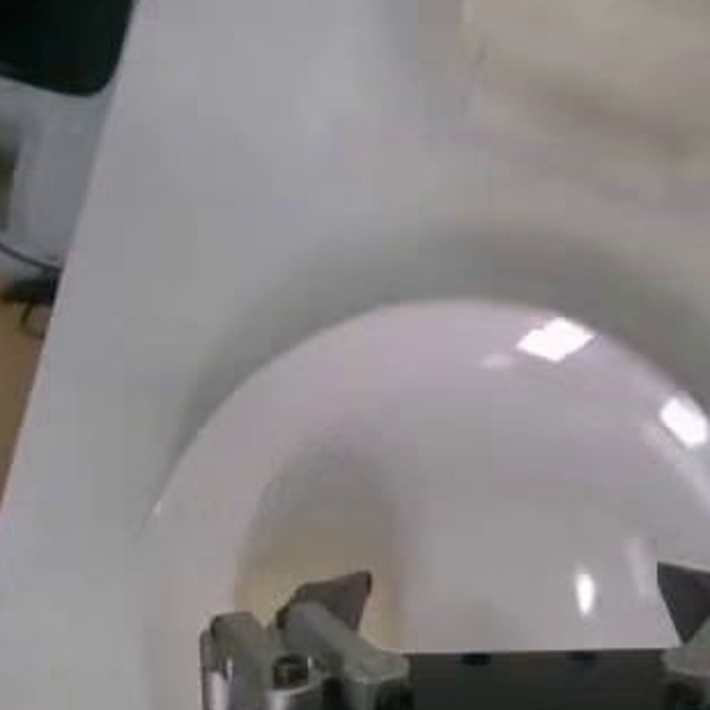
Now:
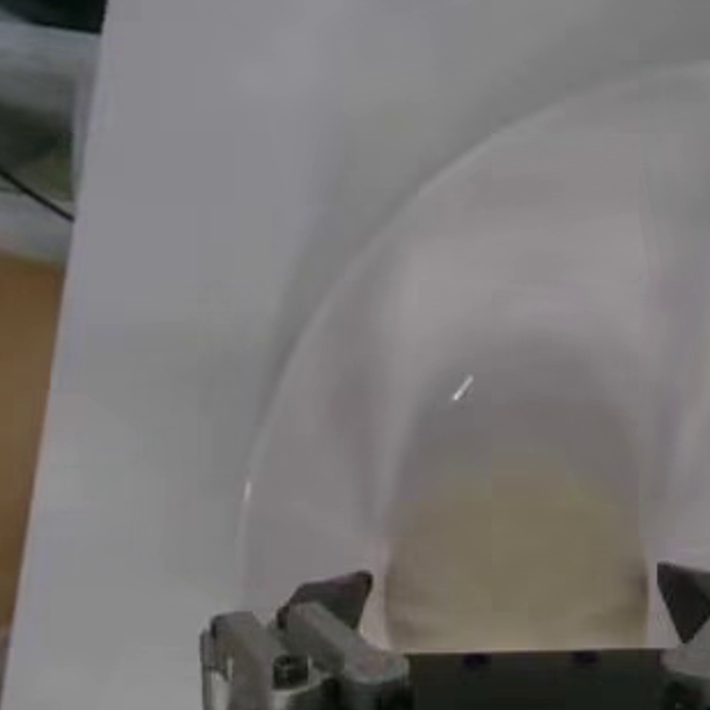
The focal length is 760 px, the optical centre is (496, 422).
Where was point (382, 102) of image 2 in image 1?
[262, 291]
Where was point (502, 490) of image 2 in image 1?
[314, 548]
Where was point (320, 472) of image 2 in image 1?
[197, 529]
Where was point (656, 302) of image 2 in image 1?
[421, 439]
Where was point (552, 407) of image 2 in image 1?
[351, 499]
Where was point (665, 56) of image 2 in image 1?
[446, 283]
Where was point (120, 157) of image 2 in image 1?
[81, 306]
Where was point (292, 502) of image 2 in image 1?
[177, 547]
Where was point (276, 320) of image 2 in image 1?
[178, 424]
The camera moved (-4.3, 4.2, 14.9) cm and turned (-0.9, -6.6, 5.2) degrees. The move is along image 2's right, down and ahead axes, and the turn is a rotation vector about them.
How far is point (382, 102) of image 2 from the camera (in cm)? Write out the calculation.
In image 1: (262, 291)
Lens distortion: small
Without the rotation = (262, 291) rotated by (0.9, 6.6, -5.2) degrees = (343, 300)
Disparity in y = 300 - 102 = 198 px
Pixels from centre = 300 - 422 = -122 px
Depth = (focal length * move down - pixels from centre * move ahead) / disparity = (760 * 4.2 - (-122) * 14.9) / 198 = (3192 - (-1817.8)) / 198 = 5009.8 / 198 = 25.3 cm
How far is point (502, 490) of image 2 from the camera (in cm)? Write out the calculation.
In image 1: (314, 548)
Lens distortion: small
Without the rotation = (314, 548) rotated by (0.9, 6.6, -5.2) degrees = (416, 545)
Disparity in x = 416 - 502 = -86 px
Pixels from centre = 416 - 496 = -80 px
Depth = (focal length * move right - pixels from centre * move ahead) / disparity = (760 * (-4.3) - (-80) * 14.9) / (-86) = (-3268 - (-1192)) / (-86) = -2076 / (-86) = 24.1 cm
